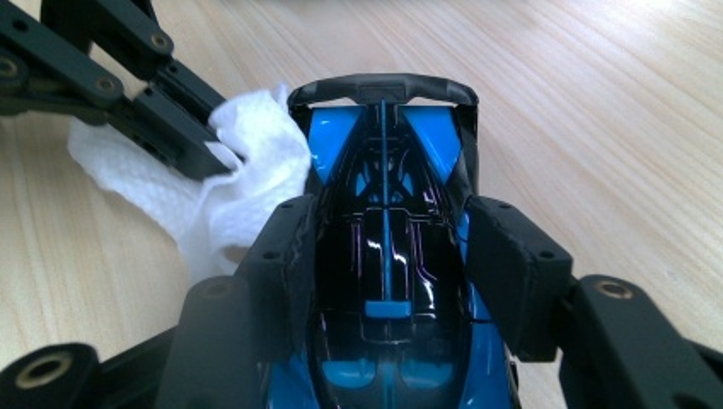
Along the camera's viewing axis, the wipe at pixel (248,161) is 11.7 centimeters out.
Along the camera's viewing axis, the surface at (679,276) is 13.3 centimeters out.
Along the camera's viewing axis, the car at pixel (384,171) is 10.4 centimeters out.
